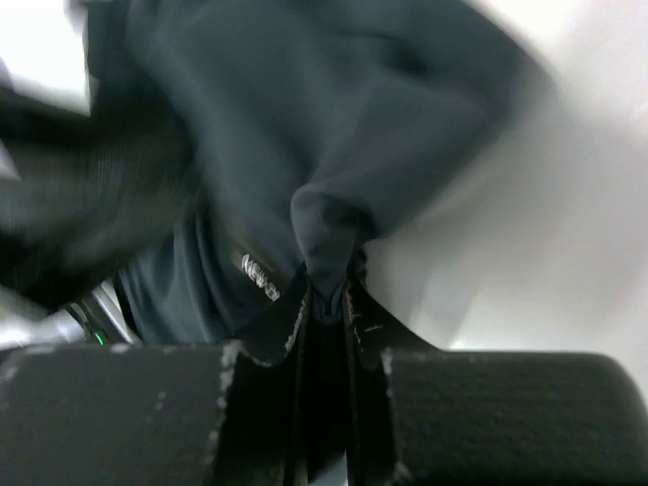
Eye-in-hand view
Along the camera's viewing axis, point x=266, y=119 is 5 inches out.
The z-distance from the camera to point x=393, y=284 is 5 inches.
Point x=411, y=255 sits 5 inches from the camera.
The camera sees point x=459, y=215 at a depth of 4 inches.
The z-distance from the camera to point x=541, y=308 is 4 inches.
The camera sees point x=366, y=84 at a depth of 4 inches.
